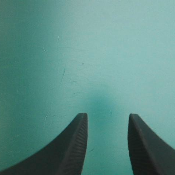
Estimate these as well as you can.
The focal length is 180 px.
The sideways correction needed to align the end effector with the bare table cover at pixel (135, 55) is 5.5cm right.
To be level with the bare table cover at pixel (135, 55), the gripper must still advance 23.4cm.
